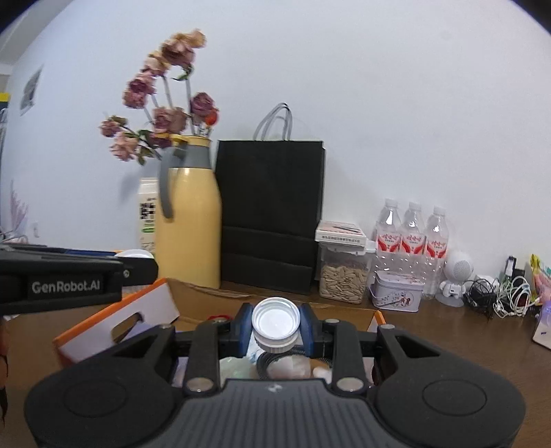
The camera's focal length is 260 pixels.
between the point at (160, 357) and the point at (183, 133) which is further from camera
point at (183, 133)
The point at (76, 129) vs the point at (281, 207), which is nearer the lens?
point at (281, 207)
camera to the point at (295, 78) distance pls
Report lengths in centimetres.
56.3
Roughly how far is the point at (76, 129) from the point at (388, 257) in the actual scene in centimetres?
131.8
Check whether the distance from the camera to the point at (388, 257) is below 98 cm. Answer yes or no.
yes
What is the depth value of the point at (419, 228) in centimetres?
54.7
